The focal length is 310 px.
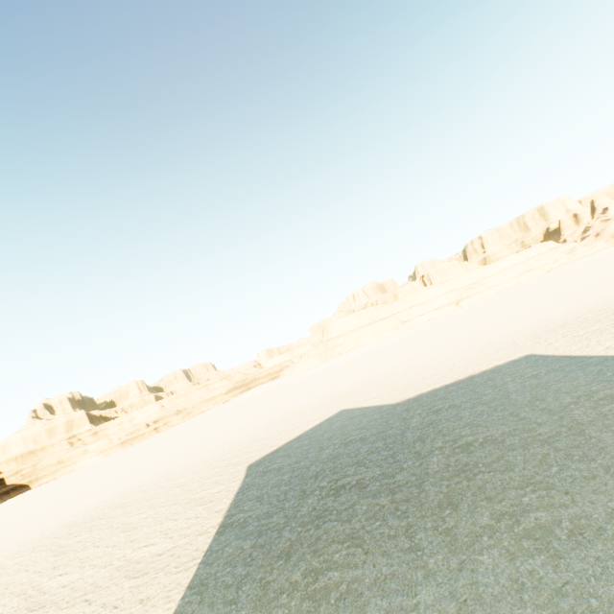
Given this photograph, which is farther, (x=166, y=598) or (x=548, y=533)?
(x=166, y=598)

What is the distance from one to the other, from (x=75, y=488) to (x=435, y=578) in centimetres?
4452

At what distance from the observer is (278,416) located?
26.4m

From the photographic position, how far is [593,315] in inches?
661

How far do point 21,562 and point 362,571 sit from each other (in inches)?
737

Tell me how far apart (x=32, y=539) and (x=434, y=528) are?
24.8 metres

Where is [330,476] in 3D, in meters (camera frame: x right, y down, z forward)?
(0.76, 5.50, 9.97)

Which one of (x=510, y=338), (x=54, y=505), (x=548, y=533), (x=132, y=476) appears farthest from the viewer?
(x=54, y=505)

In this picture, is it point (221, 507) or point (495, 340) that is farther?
point (495, 340)

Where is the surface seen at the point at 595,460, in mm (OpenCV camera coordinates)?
(5462, 2899, 5816)

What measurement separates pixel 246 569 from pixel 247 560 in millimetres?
306

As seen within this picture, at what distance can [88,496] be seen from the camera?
84.4 feet

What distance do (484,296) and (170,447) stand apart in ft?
246

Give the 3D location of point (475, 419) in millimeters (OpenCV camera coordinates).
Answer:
(5339, 3574, 9734)

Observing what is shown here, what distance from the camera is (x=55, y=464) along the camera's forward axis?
229ft

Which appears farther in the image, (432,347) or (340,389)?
(432,347)

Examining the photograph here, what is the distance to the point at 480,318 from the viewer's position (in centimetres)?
3881

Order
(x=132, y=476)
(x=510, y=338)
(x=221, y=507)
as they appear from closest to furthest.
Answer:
(x=221, y=507) < (x=510, y=338) < (x=132, y=476)

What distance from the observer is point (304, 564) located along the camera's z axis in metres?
6.25

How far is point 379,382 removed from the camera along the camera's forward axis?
2309 centimetres

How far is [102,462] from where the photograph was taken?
58.1m

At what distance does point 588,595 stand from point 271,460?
1261 cm

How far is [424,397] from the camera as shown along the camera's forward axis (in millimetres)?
14391
